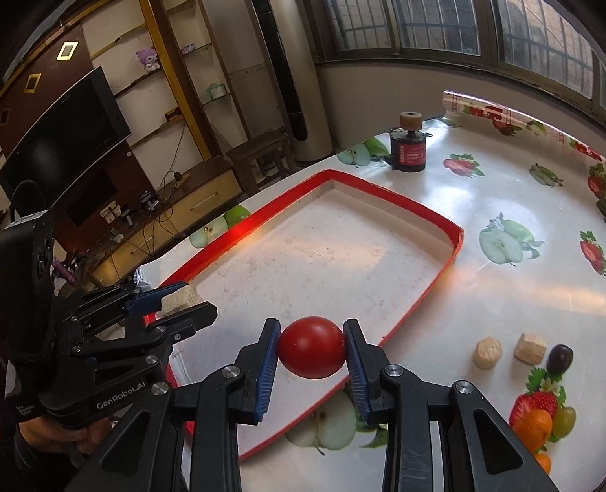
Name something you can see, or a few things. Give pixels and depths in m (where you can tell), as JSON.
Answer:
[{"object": "table", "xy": [500, 291], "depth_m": 0.172}, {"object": "dark plum", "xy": [560, 357]}, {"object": "orange", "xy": [532, 425]}, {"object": "red tomato", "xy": [312, 347], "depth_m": 0.093}]

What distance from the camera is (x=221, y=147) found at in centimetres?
186.3

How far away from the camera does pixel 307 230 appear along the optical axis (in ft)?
0.95

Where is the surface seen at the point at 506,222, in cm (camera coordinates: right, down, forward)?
(25.4, -3.5, 22.4)

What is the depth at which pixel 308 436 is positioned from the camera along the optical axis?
0.14 meters

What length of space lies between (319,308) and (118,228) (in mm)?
1964

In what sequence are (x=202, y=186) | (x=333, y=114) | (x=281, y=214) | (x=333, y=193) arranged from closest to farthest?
(x=281, y=214) < (x=333, y=193) < (x=202, y=186) < (x=333, y=114)

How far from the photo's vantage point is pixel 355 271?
23.1cm

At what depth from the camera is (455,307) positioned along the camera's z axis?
17.9cm

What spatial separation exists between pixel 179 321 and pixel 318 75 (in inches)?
86.35

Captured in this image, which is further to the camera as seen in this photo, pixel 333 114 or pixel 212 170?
pixel 333 114

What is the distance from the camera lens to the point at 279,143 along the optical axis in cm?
144.6

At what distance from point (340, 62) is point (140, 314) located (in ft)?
6.58

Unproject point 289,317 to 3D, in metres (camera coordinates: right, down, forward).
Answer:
(-0.013, 0.065, 0.213)

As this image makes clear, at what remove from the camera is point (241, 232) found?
286mm

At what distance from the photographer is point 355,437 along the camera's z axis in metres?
0.13

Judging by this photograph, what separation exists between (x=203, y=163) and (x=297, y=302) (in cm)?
198.2

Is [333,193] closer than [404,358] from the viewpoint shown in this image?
No
